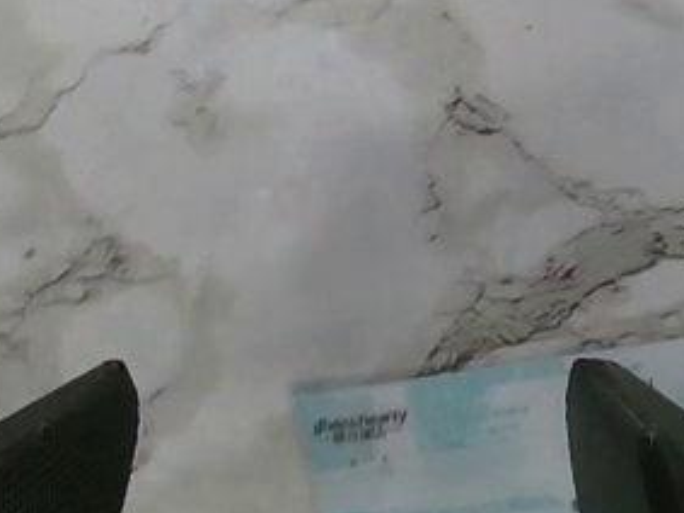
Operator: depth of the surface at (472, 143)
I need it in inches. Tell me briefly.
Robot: 8.1 inches or so.
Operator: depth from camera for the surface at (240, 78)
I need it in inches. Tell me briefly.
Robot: About 8.4 inches from the camera.
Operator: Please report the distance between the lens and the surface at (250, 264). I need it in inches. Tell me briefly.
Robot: 8.6 inches from the camera.
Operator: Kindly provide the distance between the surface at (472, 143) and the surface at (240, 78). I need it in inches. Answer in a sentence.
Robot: That's roughly 2.1 inches.
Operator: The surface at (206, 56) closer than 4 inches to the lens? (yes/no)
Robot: no
